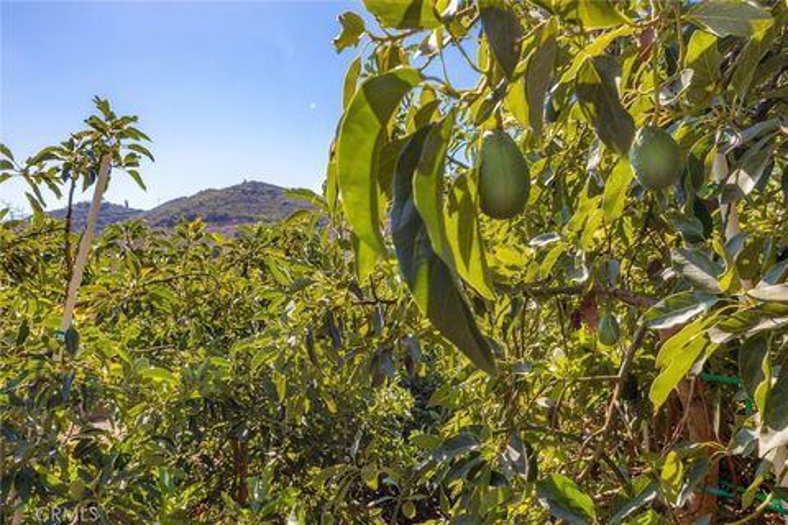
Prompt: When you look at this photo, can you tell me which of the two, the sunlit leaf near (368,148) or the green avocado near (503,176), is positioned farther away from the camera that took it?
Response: the green avocado

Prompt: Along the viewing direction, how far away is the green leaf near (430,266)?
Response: 67.6 cm

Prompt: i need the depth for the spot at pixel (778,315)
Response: 115.7 cm

